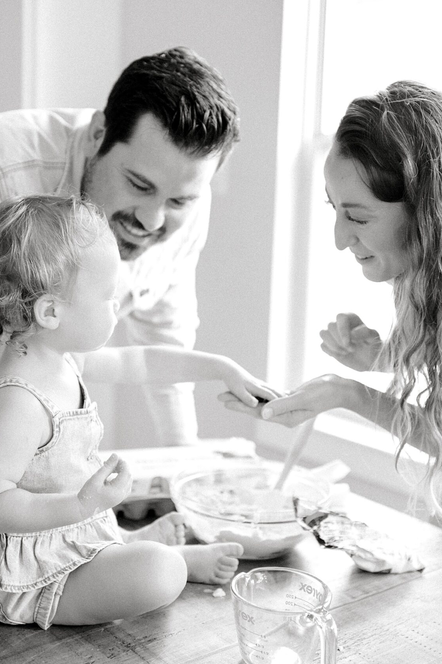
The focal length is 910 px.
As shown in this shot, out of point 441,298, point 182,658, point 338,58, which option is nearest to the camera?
point 182,658

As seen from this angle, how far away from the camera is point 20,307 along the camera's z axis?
3.70 feet

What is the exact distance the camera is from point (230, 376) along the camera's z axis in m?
1.51

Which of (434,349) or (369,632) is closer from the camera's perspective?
(369,632)

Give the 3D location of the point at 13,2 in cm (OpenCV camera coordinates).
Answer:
(-67, -106, 290)

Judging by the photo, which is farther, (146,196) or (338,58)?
(338,58)

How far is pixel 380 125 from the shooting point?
4.34 feet

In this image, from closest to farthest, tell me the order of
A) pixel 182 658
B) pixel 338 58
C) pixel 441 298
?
1. pixel 182 658
2. pixel 441 298
3. pixel 338 58

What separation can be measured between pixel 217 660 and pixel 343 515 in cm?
39

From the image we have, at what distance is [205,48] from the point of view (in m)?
2.87

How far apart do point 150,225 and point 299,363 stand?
4.30 ft

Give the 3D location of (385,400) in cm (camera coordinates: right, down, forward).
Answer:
(27, 11, 147)

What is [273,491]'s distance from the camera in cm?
150

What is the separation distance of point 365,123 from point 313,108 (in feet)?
4.68

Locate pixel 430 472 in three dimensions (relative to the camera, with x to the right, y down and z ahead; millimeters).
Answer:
(321, 216, 1407)

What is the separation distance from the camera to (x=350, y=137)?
1.35 meters

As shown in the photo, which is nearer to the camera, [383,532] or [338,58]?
[383,532]

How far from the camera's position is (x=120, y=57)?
3.13 m

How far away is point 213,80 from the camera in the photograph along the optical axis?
5.36 feet

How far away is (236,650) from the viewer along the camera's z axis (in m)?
1.10

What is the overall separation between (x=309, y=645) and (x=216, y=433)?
6.55 feet

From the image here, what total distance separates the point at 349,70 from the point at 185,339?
1.11 metres

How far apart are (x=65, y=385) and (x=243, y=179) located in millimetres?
1733
